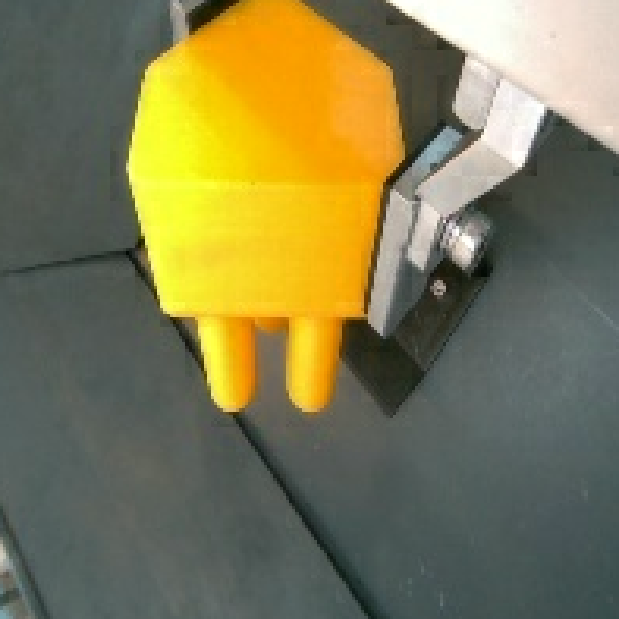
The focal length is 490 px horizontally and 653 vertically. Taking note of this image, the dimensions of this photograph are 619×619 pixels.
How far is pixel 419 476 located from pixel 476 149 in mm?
322

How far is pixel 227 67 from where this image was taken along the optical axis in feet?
0.421

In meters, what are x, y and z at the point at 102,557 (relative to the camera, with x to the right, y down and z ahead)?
(-0.177, 0.160, 0.408)

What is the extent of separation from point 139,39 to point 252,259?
0.391 meters

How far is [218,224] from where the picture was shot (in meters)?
0.118

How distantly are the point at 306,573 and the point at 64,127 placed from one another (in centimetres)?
38.7

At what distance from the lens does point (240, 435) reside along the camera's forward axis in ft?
1.504

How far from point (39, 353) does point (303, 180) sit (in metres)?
0.456

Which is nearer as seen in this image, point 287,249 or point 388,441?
point 287,249

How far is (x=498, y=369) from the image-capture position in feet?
1.196

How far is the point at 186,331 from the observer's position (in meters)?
0.499

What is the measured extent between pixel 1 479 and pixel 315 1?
1.392 feet

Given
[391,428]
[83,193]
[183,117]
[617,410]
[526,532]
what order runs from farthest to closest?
[83,193] → [391,428] → [526,532] → [617,410] → [183,117]

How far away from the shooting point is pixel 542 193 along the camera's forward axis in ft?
1.139

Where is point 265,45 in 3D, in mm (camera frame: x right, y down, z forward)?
(-12, -55, 133)

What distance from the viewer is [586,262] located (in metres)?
0.337

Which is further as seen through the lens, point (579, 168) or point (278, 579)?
point (278, 579)

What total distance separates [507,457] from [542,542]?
4.8 cm

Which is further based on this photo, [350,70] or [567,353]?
[567,353]

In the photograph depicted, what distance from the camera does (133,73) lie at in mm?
453

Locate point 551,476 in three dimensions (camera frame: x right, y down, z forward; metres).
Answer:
(0.168, 0.087, 0.352)

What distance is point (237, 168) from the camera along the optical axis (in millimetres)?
112

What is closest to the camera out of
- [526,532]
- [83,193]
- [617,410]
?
[617,410]
